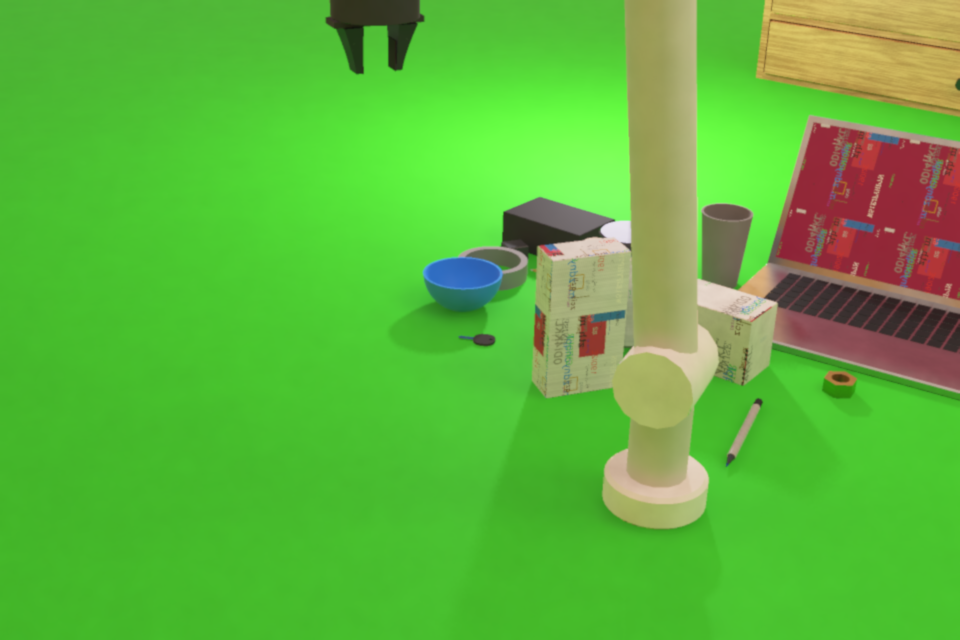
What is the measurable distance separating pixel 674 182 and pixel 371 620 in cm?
43.9

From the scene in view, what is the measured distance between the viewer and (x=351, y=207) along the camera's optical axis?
1861 millimetres

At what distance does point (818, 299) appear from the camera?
156.1 centimetres

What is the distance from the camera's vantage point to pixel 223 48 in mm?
2744

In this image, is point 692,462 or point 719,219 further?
point 719,219

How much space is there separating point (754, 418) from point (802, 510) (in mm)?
162

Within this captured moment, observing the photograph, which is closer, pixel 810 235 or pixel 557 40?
pixel 810 235

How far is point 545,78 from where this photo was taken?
256.5cm

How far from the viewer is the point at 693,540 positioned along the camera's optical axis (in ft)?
3.653

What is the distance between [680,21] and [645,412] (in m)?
0.342

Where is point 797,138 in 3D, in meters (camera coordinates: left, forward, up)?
(-0.579, 2.221, 0.331)

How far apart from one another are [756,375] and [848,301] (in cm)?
23.8

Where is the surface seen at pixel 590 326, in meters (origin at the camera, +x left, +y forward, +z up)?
(-0.120, 1.322, -0.007)

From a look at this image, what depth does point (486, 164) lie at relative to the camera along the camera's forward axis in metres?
2.055

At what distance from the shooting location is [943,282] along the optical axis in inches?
61.39

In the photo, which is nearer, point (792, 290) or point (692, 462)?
point (692, 462)

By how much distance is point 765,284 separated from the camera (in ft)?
5.258

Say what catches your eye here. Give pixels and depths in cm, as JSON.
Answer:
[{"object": "nut", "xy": [839, 384], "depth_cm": 135.0}, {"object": "pen", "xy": [744, 431], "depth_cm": 127.2}]
